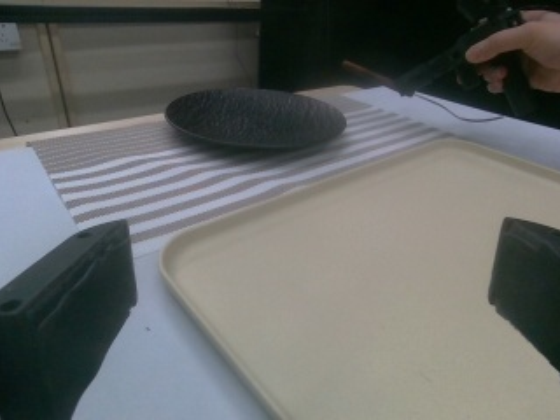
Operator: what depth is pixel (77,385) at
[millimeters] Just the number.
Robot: 68
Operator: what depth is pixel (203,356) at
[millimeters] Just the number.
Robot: 186
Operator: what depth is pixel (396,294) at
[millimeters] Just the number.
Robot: 228
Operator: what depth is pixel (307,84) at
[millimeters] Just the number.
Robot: 1596
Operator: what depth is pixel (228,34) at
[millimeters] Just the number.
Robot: 1675
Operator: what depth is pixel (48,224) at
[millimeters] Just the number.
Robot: 270
